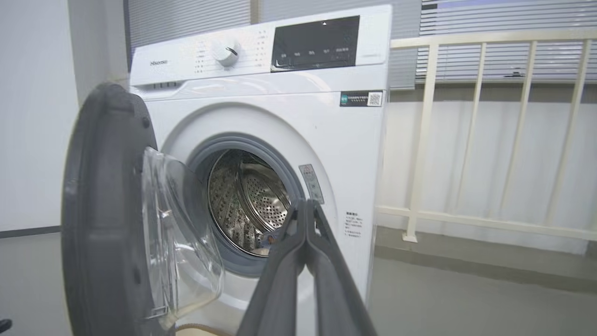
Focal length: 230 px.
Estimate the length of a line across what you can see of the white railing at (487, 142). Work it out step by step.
Physical size ≈ 82.1 cm
Opposite edges: (487, 33), (487, 227)
Size in the image = 227 − 33 = 194 px
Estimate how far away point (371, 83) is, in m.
0.36
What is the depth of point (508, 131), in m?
1.00
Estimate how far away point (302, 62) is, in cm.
39.6
